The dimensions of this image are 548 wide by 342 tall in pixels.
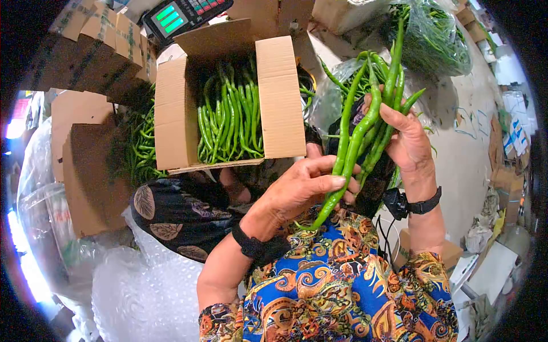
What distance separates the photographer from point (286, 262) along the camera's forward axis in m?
0.284

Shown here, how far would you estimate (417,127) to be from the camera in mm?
161

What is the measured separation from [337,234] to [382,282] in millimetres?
142

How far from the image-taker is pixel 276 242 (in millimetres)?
320

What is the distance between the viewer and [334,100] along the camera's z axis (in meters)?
0.506

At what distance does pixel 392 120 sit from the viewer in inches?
6.94

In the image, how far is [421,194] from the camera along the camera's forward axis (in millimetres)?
204

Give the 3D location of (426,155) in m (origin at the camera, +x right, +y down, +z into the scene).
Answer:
(0.208, -0.025, 0.172)

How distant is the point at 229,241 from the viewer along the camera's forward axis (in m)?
0.261

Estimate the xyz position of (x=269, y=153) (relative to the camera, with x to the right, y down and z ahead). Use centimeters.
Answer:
(-1.2, -4.3, 36.5)

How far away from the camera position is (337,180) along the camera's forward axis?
0.730ft

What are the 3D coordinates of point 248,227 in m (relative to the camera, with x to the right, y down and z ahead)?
(-0.039, 0.081, 0.255)

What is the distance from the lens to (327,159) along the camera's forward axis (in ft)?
0.790
